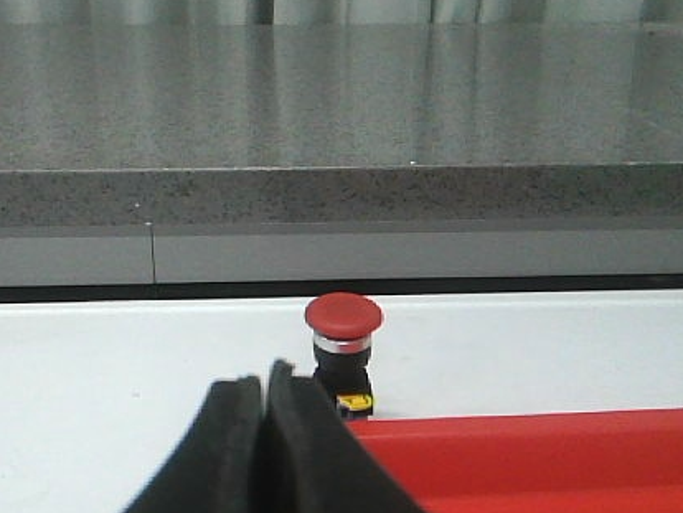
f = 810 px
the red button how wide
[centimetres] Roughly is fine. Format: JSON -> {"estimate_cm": 4}
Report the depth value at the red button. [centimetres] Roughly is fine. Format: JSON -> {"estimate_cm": 39}
